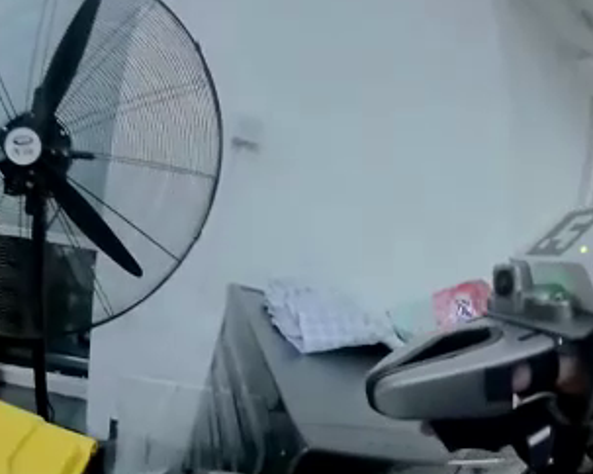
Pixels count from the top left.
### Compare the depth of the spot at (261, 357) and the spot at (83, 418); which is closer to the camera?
the spot at (261, 357)

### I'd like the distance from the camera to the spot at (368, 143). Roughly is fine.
1020mm

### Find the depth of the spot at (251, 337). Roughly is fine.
434mm

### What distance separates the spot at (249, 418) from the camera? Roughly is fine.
347mm

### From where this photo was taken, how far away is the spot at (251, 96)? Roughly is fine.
886mm

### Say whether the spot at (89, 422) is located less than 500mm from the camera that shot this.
no

